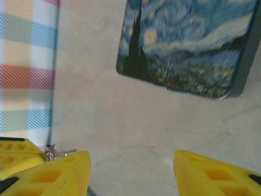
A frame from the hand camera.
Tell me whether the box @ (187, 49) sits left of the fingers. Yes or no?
No

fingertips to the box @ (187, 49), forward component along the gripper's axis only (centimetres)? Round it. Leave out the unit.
12

